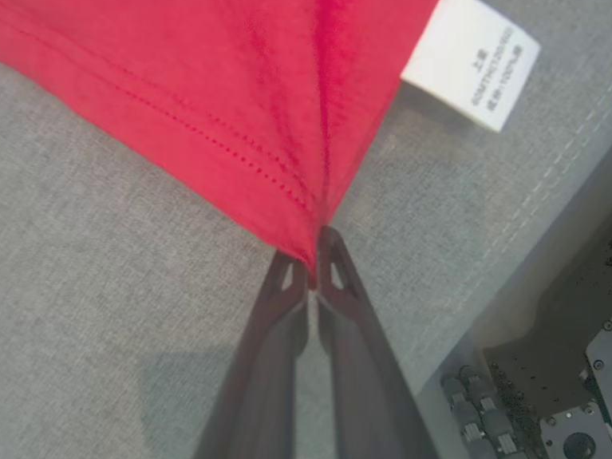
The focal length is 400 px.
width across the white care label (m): 0.029
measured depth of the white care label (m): 0.101
